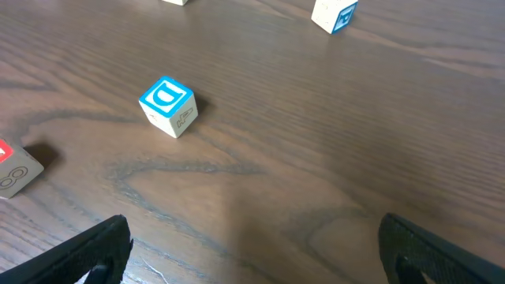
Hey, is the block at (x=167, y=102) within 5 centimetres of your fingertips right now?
No.
